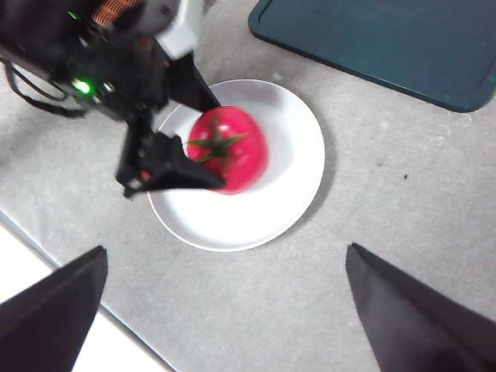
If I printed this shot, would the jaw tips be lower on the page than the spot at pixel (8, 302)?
no
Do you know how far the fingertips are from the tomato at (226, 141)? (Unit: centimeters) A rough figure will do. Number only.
23
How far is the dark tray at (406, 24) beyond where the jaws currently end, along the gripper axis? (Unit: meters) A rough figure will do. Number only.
0.33
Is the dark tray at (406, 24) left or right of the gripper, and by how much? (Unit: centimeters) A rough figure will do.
right 19
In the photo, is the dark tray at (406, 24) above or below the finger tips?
above
